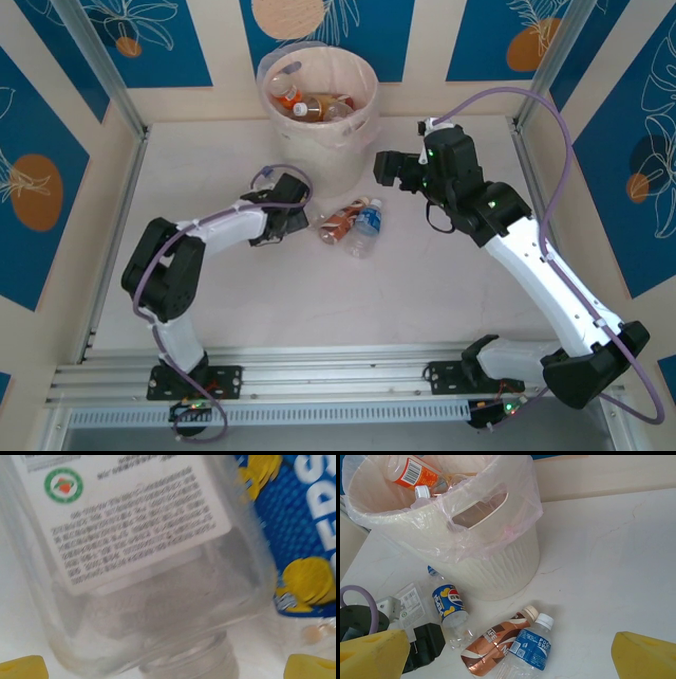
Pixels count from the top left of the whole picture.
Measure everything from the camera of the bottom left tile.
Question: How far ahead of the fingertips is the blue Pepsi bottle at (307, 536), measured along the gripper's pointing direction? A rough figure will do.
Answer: approx. 15 mm

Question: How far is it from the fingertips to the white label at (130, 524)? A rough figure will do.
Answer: approx. 56 mm

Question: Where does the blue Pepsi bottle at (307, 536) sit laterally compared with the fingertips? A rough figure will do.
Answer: right by 51 mm

